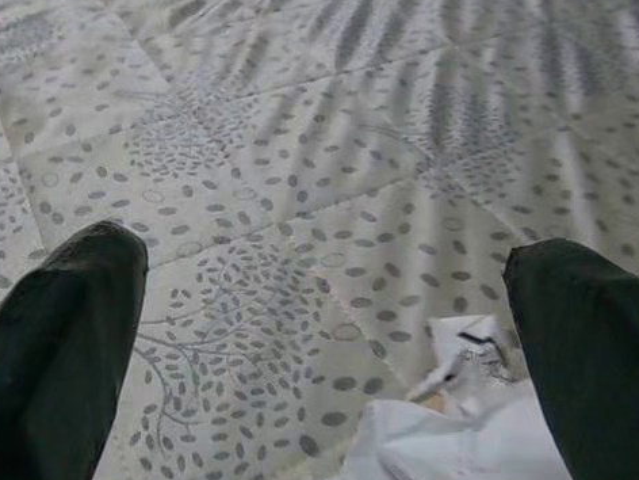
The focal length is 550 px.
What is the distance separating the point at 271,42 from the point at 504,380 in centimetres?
28.1

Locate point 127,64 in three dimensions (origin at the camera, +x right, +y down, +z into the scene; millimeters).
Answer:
(-125, -114, 349)

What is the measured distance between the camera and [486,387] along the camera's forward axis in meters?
0.191

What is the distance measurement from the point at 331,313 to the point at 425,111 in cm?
16.4

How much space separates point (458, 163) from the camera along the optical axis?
1.009ft

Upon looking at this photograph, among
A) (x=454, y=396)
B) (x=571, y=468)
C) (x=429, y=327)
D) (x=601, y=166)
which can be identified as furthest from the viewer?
(x=601, y=166)

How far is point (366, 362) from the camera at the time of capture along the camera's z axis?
0.716ft

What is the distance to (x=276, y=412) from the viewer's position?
0.657ft

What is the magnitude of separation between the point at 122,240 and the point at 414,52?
0.339 meters

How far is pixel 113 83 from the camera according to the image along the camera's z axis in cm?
33.3

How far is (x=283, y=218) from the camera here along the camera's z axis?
26.6 cm

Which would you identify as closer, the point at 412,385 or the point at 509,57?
the point at 412,385

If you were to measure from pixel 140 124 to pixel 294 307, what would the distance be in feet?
0.496

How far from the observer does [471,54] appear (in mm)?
394

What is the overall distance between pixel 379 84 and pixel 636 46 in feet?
0.709

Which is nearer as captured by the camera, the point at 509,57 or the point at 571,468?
the point at 571,468

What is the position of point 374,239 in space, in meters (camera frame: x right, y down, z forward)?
(0.025, 0.000, 0.263)

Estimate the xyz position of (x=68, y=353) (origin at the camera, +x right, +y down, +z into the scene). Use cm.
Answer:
(-3.0, 1.4, 6.5)

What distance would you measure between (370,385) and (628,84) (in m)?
0.304

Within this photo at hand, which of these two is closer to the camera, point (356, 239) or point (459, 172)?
point (356, 239)

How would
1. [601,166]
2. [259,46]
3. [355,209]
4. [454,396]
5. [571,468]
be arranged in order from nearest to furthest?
1. [571,468]
2. [454,396]
3. [355,209]
4. [601,166]
5. [259,46]

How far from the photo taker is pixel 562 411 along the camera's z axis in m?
0.087

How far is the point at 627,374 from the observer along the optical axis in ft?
0.231
